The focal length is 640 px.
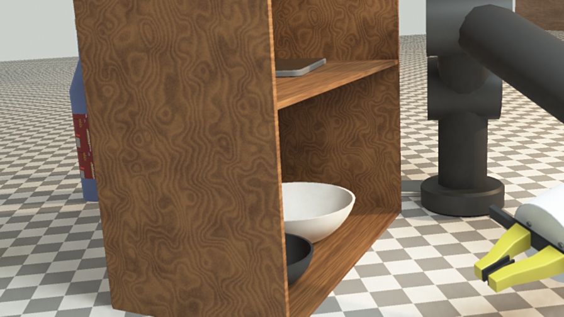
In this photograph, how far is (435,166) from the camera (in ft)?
3.87

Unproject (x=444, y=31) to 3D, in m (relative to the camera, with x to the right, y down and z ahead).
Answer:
(0.195, -0.153, 0.769)

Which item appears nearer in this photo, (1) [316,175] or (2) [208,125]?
(2) [208,125]

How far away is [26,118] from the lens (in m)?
2.05

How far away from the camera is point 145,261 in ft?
2.12

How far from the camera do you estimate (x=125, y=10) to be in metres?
0.58

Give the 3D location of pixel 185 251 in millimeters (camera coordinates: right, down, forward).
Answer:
(-94, 90, 621)

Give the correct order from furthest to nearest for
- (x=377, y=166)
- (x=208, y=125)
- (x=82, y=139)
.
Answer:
(x=82, y=139) → (x=377, y=166) → (x=208, y=125)

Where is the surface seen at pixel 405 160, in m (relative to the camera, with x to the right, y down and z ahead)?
(0.237, 0.004, 1.237)

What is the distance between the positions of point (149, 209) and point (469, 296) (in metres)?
0.34

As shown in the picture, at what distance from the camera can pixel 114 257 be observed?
66.3 cm

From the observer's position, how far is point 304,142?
975 millimetres

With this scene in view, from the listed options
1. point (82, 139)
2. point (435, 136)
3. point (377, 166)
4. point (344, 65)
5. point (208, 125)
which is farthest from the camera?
point (435, 136)

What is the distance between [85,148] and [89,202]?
93mm

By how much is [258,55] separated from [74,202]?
0.66m

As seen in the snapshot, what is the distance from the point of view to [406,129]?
1.53 meters

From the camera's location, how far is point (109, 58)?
0.61 metres

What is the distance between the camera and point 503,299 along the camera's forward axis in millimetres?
654

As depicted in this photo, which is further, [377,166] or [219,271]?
[377,166]

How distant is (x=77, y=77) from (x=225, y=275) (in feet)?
1.89

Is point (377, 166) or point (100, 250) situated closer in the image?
point (100, 250)

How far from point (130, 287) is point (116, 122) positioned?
17.4 centimetres

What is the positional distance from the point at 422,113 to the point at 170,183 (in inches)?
48.44
